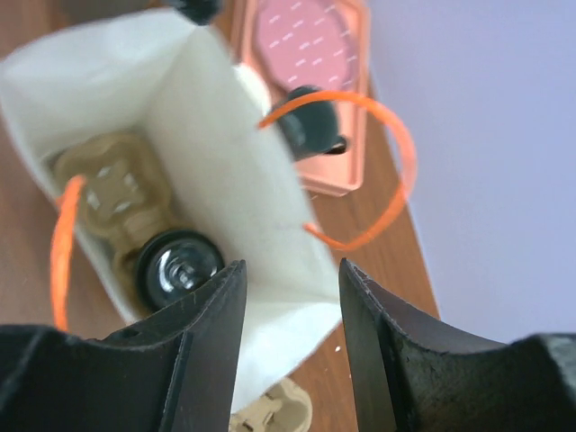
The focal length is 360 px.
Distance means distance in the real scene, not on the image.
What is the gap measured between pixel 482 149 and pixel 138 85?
52.8cm

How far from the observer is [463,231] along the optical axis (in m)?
0.644

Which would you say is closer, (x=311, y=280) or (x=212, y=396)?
(x=212, y=396)

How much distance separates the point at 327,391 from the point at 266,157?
0.464 m

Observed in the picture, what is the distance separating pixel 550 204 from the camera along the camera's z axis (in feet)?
1.711

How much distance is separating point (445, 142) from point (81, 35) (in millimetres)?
577

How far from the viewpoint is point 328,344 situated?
0.579 metres

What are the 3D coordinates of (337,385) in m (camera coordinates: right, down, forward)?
(0.071, 0.272, 0.584)

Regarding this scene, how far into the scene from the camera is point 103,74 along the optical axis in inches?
8.29

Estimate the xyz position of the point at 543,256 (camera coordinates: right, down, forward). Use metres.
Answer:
(0.392, 0.056, 0.553)

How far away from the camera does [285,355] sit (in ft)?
0.768

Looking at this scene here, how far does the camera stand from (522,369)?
36 millimetres

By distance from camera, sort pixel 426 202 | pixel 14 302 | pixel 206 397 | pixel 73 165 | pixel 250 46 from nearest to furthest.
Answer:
pixel 206 397 → pixel 14 302 → pixel 73 165 → pixel 250 46 → pixel 426 202

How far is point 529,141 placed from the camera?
0.516 meters

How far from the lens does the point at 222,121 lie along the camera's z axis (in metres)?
0.254

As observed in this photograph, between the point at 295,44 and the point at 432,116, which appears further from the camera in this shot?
the point at 432,116

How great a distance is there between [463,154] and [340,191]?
220 mm
